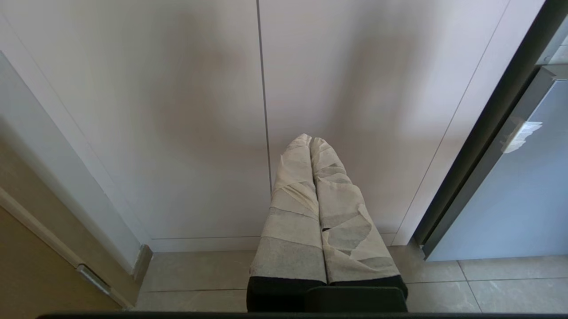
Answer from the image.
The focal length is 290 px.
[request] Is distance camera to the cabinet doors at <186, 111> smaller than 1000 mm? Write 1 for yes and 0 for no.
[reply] 1
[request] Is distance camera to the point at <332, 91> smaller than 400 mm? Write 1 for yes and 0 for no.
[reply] 0
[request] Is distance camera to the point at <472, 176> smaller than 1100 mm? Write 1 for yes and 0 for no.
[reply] 1
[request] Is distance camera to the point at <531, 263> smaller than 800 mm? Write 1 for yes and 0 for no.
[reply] 0
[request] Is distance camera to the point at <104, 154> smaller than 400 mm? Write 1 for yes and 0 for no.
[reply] 0
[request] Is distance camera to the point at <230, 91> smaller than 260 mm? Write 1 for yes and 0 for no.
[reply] 0
